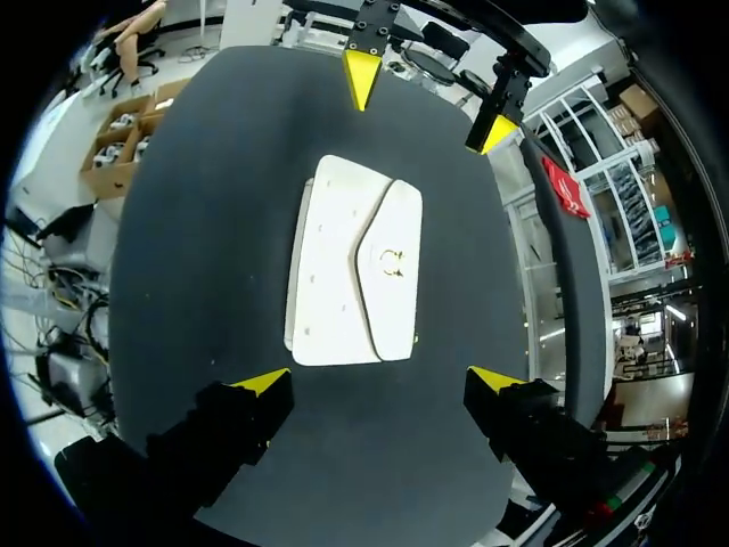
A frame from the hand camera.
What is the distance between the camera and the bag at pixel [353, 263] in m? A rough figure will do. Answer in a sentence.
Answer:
The camera is 0.22 metres from the bag at pixel [353, 263].
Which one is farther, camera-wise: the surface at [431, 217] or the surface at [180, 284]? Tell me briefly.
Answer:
Farther: the surface at [431, 217]
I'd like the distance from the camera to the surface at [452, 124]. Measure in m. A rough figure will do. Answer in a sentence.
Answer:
The depth is 0.49 metres.
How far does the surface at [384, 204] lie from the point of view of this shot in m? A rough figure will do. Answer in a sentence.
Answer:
It's 0.23 metres away.
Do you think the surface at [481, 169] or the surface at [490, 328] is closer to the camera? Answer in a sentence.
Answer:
Pretty sure it's the surface at [490, 328].
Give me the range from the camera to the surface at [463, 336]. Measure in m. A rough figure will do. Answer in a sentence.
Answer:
The camera is 0.36 metres from the surface at [463, 336].
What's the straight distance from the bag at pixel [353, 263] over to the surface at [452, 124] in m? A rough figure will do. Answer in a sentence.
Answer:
It's about 0.51 metres.
